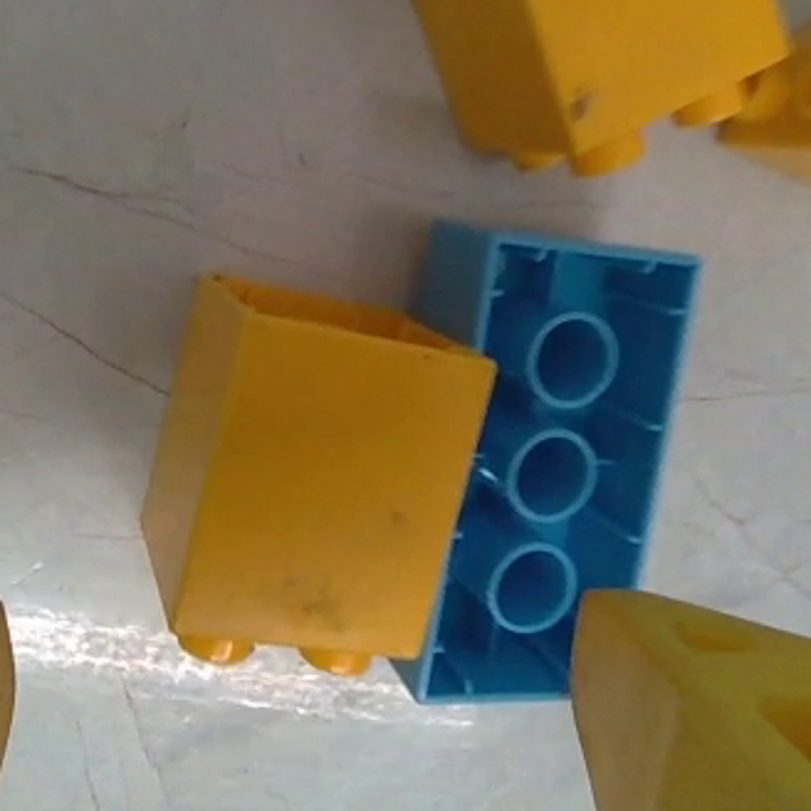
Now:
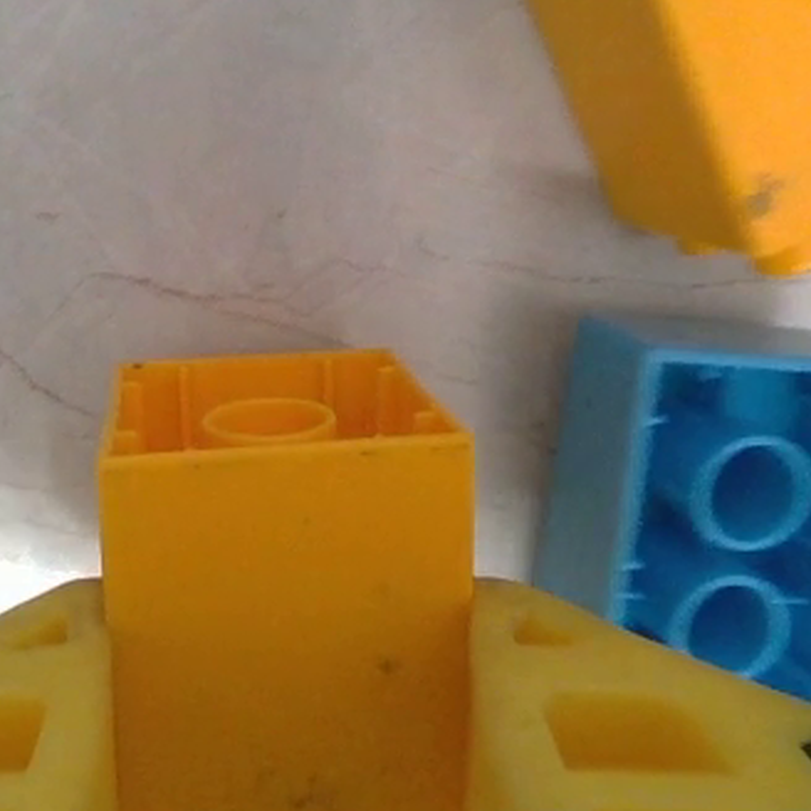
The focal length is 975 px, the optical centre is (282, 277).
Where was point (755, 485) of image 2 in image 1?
[573, 356]
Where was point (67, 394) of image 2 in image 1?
out of view
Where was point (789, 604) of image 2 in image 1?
[598, 463]
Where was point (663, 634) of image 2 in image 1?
[503, 479]
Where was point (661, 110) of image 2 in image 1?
[505, 36]
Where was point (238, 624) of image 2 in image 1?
moved
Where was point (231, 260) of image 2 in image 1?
[139, 162]
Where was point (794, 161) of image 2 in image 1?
[605, 77]
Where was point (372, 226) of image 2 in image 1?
[262, 138]
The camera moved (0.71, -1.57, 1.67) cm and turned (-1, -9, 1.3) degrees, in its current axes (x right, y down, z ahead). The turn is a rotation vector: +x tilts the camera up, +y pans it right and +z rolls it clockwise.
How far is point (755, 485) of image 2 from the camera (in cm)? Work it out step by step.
In image 1: (573, 356)
Lens distortion: small
Without the rotation = (573, 356) rotated by (1, 9, -1.3) degrees = (751, 334)
Parallax in y = 334 − 485 = -151 px
Pixels from centre = 334 − 277 = 57 px
Depth = (focal length × move down − pixels from centre × move ahead) ÷ parallax = (975 × (-1.57) − 57 × 1.67) ÷ (-151) = (-1530.75 − 95.19) ÷ (-151) = -1625.94 ÷ (-151) = 10.8 cm
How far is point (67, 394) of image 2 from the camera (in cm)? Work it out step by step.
In image 1: out of view, so can't triangulate
Depth ≈ 11.7 cm
